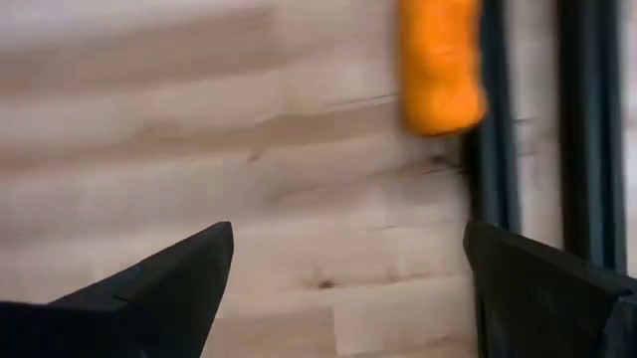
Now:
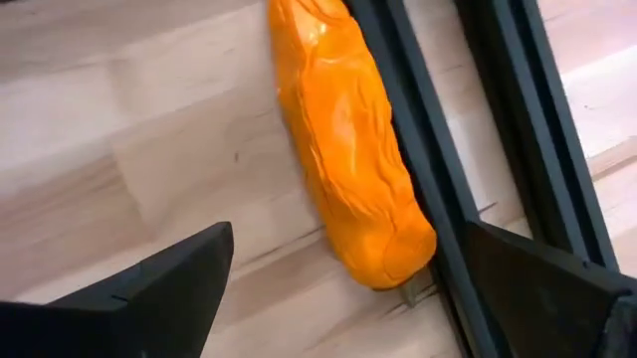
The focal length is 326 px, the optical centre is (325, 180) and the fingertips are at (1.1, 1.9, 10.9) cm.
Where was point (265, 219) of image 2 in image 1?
[357, 77]
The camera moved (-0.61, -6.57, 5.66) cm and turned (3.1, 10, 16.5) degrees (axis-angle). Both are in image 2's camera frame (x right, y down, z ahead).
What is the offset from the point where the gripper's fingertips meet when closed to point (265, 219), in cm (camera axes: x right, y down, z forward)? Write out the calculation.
Same point in image 1: (357, 77)
Lens distortion: small
Without the rotation = (357, 77) rotated by (-3.1, -10, -16.5) degrees = (273, 99)
Disparity in y = 99 - 219 = -120 px
Pixels from centre = 99 - 180 = -81 px
Depth = (focal length * move down - pixels from centre * move ahead) / disparity = (326 * (-6.57) - (-81) * 5.66) / (-120) = (-2141.82 - (-458.46)) / (-120) = -1683.36 / (-120) = 14.0 cm
Right of the camera = (x - centre x) * depth / focal length = (265 - 325) * 14.0 / 326 = -2.6 cm
Down from the camera = (y - centre y) * depth / focal length = (219 - 180) * 14.0 / 326 = 1.7 cm
Offset = (right, down, depth) - fingertips = (-2.6, 1.7, 14.0) - (1.1, 1.9, 10.9) = (-3.7, -0.2, 3.1) cm
Between the fingers? no
